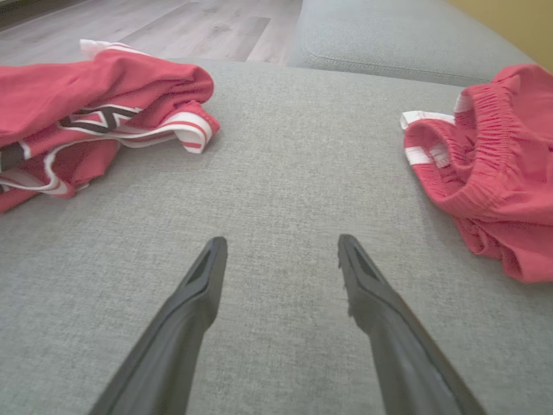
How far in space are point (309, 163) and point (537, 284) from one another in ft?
0.522

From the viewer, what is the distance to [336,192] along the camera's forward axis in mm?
194

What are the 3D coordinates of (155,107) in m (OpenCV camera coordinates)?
(-0.088, -0.073, 0.209)

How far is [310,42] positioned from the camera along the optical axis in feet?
1.916

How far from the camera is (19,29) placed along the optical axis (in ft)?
5.330

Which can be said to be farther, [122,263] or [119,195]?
[119,195]

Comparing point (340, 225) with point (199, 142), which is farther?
point (199, 142)

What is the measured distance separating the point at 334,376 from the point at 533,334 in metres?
0.107

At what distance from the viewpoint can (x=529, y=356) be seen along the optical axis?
0.128m

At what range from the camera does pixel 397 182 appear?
0.666 feet

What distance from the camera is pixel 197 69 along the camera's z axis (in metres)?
0.216

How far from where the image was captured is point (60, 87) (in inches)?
6.75

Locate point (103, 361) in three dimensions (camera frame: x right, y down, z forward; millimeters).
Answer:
(-80, 71, 126)

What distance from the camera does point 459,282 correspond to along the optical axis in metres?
0.151

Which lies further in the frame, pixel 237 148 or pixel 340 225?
pixel 237 148

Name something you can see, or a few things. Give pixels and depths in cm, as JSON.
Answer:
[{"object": "grey back cushion", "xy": [402, 40], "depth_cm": 56.4}]

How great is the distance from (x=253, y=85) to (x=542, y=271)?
300 mm

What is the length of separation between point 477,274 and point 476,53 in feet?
1.963
